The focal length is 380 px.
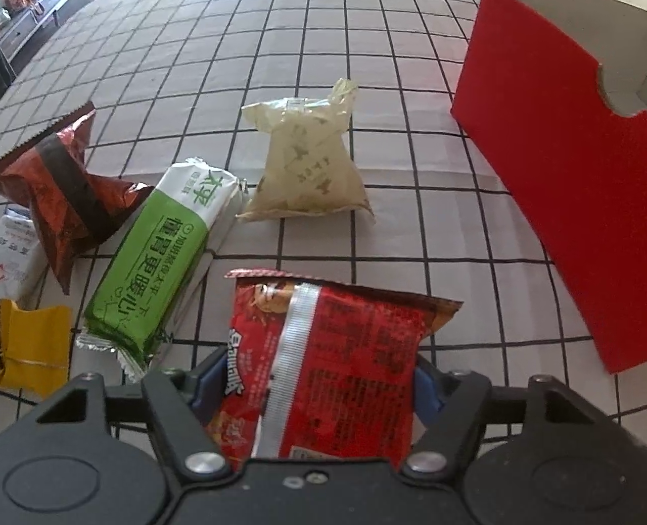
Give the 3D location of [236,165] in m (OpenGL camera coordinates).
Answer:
(-0.053, 0.059, -0.222)

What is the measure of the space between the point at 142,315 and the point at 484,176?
209 mm

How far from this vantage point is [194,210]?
18.5 cm

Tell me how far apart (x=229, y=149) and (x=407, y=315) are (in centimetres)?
16.4

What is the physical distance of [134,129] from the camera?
243 mm

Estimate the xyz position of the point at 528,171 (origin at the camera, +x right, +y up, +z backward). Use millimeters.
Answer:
(116, 52, -186)

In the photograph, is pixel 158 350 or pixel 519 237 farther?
pixel 519 237

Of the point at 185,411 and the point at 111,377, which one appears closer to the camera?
the point at 185,411

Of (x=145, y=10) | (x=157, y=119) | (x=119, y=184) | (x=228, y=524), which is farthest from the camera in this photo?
(x=145, y=10)

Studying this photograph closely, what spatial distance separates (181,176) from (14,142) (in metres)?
0.233

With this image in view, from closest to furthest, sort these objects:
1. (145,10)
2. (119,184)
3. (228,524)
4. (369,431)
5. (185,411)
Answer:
1. (228,524)
2. (185,411)
3. (369,431)
4. (119,184)
5. (145,10)

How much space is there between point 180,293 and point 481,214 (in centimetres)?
16.9

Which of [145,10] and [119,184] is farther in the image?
[145,10]

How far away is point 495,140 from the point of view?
0.206m

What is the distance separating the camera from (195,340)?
0.175 meters

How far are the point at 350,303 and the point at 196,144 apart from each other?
0.558ft

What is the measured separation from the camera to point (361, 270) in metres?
0.191

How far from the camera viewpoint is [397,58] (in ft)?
0.892

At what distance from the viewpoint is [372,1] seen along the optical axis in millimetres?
323

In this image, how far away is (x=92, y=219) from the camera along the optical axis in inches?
6.82

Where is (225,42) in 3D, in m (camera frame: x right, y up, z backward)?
(-0.088, 0.199, -0.289)

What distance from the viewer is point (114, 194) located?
0.601 feet

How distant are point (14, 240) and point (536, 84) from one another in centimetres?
31.8
